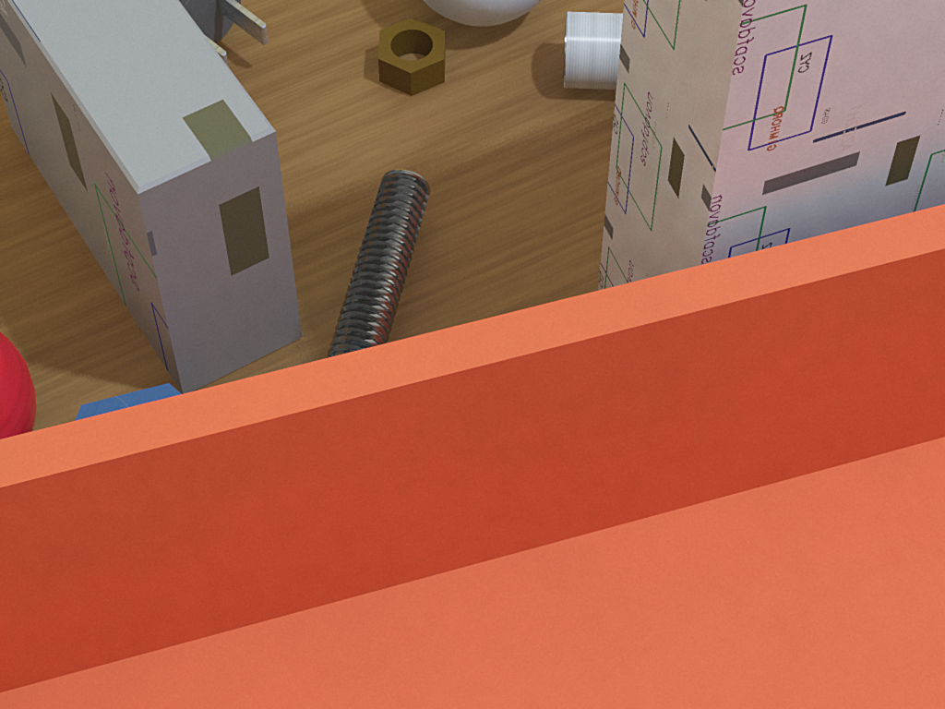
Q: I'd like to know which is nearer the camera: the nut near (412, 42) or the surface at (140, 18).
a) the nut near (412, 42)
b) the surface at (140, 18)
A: b)
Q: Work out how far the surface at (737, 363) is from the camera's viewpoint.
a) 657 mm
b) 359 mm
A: b)
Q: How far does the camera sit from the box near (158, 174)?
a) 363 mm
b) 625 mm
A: a)
